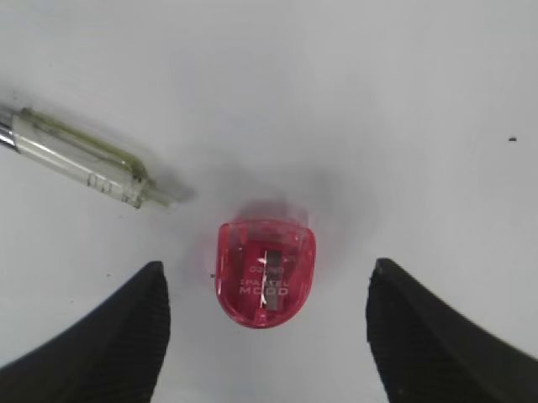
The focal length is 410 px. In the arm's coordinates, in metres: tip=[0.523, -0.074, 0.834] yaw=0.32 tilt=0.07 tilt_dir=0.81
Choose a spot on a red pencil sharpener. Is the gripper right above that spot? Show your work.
Red pencil sharpener: pixel (264, 274)
Spot straight below the gripper: (258, 214)
Offset right in the picture ≈ 0.001 m
Offset up in the picture ≈ -0.018 m
Picture right, in the arm's axes = (cos(yaw), sin(yaw)) = (cos(0.32), sin(0.32)) = (0.949, 0.315)
Picture up, in the arm's axes = (-sin(yaw), cos(yaw)) = (-0.315, 0.949)
Move = offset right × picture right + offset up × picture up = 0.001 × (0.949, 0.315) + (-0.018) × (-0.315, 0.949) = (0.007, -0.017) m
Target = tip + move = (0.523, -0.074) + (0.007, -0.017) = (0.530, -0.091) m
Distance to move = √(0.007² + (-0.017)²) = 0.018 m
Lined up (within 0.02 m)? 0.018 < 0.02, so yes
